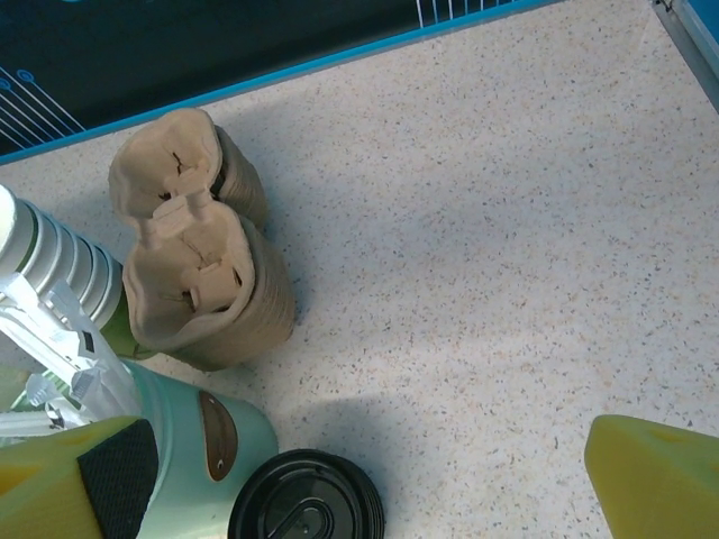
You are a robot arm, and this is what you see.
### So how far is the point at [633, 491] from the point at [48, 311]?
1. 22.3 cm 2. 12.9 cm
1.

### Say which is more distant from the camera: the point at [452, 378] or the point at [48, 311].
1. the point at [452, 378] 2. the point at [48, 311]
1.

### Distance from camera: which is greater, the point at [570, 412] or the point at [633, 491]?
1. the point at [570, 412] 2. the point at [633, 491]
1.

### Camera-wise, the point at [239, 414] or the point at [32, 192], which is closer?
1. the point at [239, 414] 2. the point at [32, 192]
1.

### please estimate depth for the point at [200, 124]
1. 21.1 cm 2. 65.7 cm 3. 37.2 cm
3.

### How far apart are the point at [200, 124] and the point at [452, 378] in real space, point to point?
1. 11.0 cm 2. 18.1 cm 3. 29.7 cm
3.

